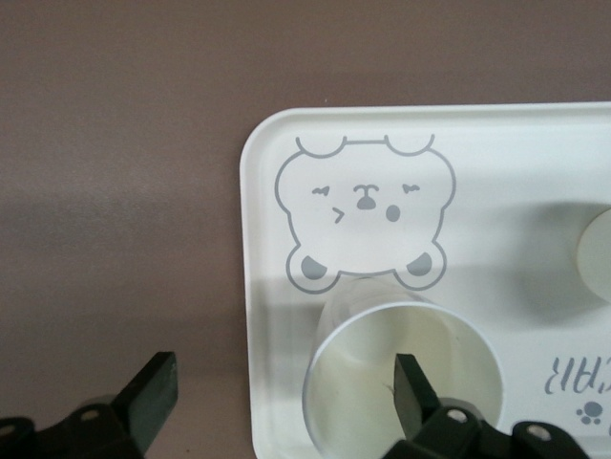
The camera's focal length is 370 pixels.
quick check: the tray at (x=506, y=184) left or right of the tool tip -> right
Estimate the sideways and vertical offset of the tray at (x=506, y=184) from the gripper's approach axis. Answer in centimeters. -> right by 12.5 centimeters / up by 8.6 centimeters
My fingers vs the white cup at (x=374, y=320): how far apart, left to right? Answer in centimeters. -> right by 4.9 centimeters
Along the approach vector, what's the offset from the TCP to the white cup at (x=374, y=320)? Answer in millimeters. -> about 53 millimeters
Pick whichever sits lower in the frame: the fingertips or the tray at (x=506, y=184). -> the fingertips
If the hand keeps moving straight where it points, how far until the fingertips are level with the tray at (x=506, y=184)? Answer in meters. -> about 0.057 meters
